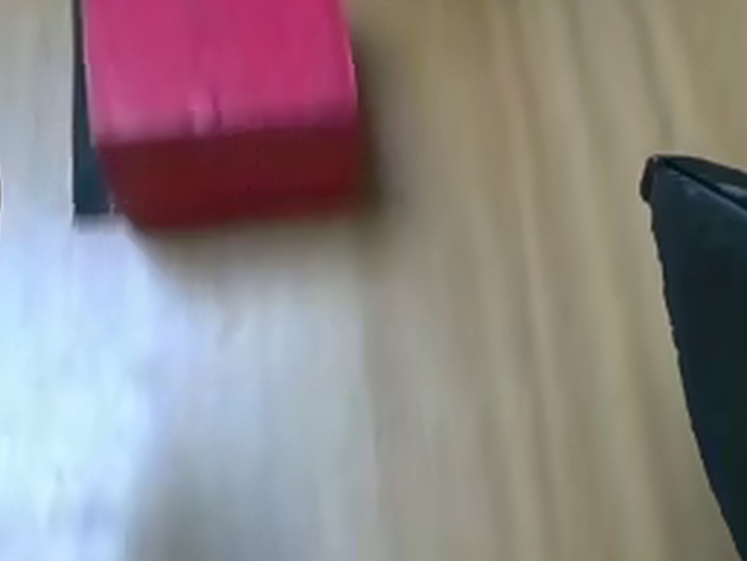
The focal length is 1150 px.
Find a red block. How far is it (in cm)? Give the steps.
Position in the image: (213, 24)
Endpoints: (87, 76), (347, 47)
Apparent size = √((347 - 87)² + (76 - 47)²) = 262 px
Actual size ≈ 3.9 cm
Depth = focal length × actual size / apparent size = 1150 × 3.9 / 262 = 17.1 cm
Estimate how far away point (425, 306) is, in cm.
19.1
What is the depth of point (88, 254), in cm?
20.0
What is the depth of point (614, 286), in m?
0.190
